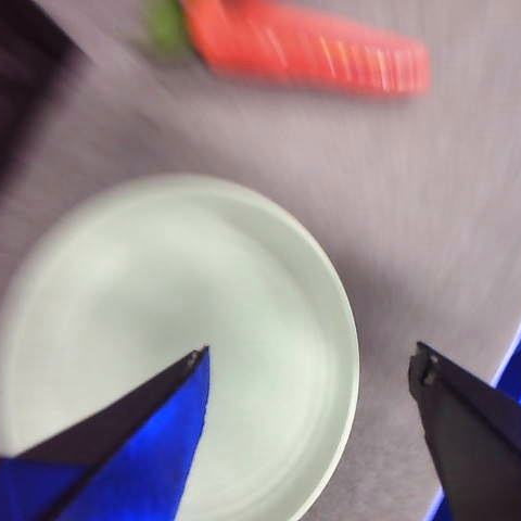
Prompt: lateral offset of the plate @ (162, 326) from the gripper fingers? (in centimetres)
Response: Something like 8.7 centimetres to the left.

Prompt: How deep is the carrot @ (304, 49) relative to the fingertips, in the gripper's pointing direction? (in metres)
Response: 0.193 metres or so.

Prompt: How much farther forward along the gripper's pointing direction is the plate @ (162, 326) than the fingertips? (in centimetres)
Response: Something like 14.1 centimetres.

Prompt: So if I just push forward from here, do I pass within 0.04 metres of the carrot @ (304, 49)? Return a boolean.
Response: false

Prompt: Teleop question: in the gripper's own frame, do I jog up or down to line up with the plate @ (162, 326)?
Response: The gripper should go down.

